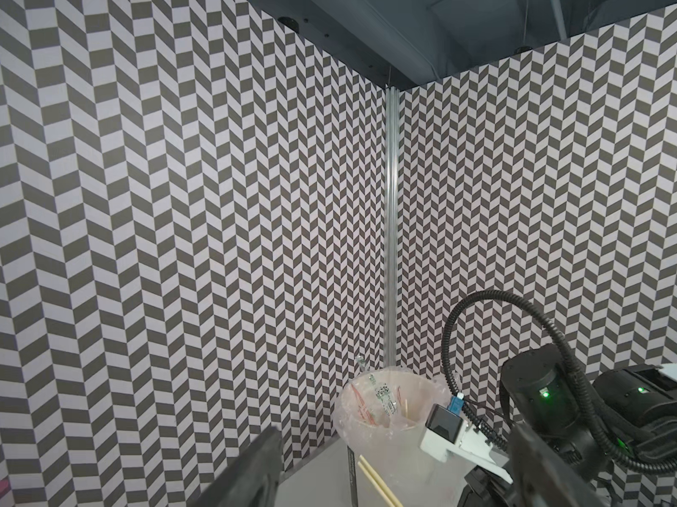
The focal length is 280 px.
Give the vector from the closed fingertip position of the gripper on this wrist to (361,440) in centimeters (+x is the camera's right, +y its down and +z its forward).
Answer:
(2.4, 22.0, 33.9)

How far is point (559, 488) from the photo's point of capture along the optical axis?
54 mm

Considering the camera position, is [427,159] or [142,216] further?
[427,159]

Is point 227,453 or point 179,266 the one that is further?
point 227,453

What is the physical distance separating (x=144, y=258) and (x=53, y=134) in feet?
0.559

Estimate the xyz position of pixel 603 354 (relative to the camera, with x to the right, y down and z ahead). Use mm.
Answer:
(573, 203, 524)

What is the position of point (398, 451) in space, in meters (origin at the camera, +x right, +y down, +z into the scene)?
(0.092, 0.283, 0.408)

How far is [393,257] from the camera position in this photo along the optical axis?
0.893 meters

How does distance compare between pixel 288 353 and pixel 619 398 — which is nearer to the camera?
pixel 619 398

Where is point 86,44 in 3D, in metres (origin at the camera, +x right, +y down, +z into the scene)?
(-0.317, -0.250, 0.444)

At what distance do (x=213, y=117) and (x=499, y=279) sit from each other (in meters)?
0.693

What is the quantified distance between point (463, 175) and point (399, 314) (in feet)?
1.444

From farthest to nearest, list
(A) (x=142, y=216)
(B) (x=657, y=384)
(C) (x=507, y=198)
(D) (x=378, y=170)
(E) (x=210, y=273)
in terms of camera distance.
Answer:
(D) (x=378, y=170) > (C) (x=507, y=198) > (E) (x=210, y=273) > (A) (x=142, y=216) > (B) (x=657, y=384)

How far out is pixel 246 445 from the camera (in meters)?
0.624

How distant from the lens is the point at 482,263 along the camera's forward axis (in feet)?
2.295

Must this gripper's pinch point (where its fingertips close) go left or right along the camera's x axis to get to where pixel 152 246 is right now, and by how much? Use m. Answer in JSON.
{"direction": "left", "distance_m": 0.302}

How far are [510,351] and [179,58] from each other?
2.857ft

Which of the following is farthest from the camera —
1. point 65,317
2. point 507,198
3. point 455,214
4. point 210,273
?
point 455,214

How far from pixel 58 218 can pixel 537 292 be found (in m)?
0.858

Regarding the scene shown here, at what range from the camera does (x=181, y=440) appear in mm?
536

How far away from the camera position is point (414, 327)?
0.860 m

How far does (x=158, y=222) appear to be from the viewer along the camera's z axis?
506 mm

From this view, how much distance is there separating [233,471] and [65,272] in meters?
0.494

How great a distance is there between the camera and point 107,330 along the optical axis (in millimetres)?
469

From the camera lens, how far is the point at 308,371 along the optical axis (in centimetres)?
72.8

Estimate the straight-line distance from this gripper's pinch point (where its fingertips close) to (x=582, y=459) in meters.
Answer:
0.273

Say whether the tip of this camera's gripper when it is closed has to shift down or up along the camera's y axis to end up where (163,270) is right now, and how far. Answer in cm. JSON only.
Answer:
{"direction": "up", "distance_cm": 2.8}
